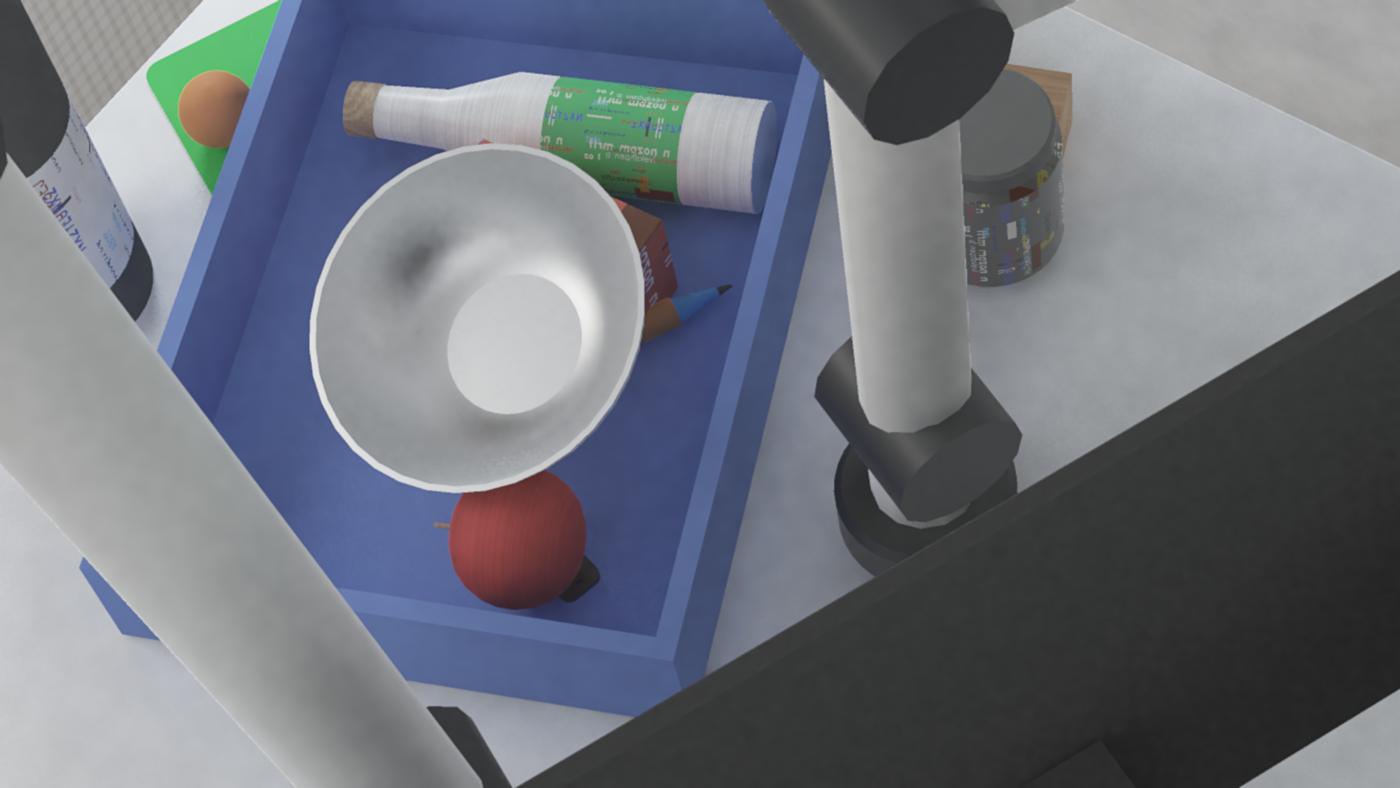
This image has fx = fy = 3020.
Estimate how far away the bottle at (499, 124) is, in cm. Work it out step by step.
True size ≈ 23.6 cm
Edges: (343, 106), (774, 158)
Apparent size = sqrt((774 - 343)^2 + (158 - 106)^2) = 434 px
Distance from the camera = focal length * true size / apparent size = 3020 * 23.6 / 434 = 164.2 cm
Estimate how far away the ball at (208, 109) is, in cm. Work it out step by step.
True size ≈ 4.1 cm
Edges: (197, 142), (222, 71)
Apparent size = sqrt((222 - 197)^2 + (142 - 71)^2) = 75 px
Distance from the camera = focal length * true size / apparent size = 3020 * 4.1 / 75 = 165.1 cm
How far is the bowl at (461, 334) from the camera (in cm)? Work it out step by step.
True size ≈ 17.5 cm
Edges: (350, 446), (604, 192)
Apparent size = sqrt((604 - 350)^2 + (446 - 192)^2) = 359 px
Distance from the camera = focal length * true size / apparent size = 3020 * 17.5 / 359 = 147.2 cm
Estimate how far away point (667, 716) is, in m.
0.944
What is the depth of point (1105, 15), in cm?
226.7
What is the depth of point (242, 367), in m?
1.608
